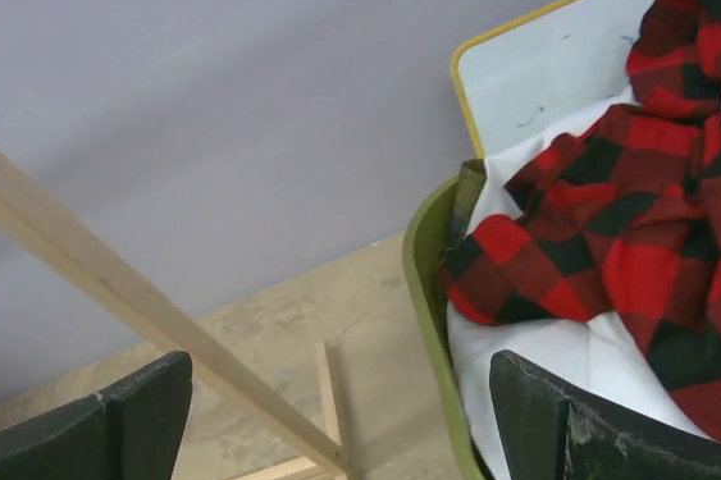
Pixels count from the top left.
Prompt: Find the left/right offset of the plaid cloth at x=630, y=228 relative to the tips of the gripper. Give it in inches. Roughly is fine.
Response: Approximately 6 in right.

Prompt: Tell me the sideways distance I'd have to cover to line up with the large white garment at x=596, y=353. Give it in inches. Roughly is fine.
Response: Approximately 5 in right.

